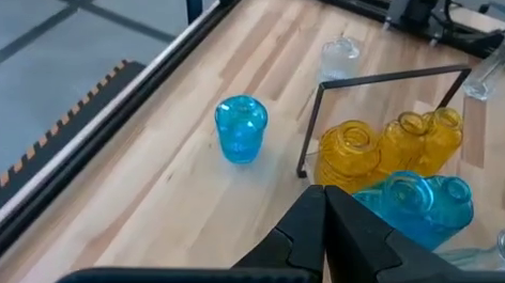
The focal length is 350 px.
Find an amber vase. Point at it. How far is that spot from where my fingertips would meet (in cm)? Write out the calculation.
Where the fingertips would meet: at (327, 200), depth ≈ 11.0 cm
Amber vase: at (349, 158), depth ≈ 37.8 cm
Forward = object depth - fingertip depth = 37.8 - 11.0 = 26.8 cm
Right of the fingertips ≈ 4.9 cm
Down from the fingertips ≈ 0.1 cm
Distance = sqrt(forward^2 + right^2 + down^2) = sqrt(26.8^2 + 4.9^2 + 0.1^2) = 27.2 cm
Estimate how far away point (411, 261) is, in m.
0.06
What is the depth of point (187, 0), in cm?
71.4
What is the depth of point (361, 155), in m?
0.38
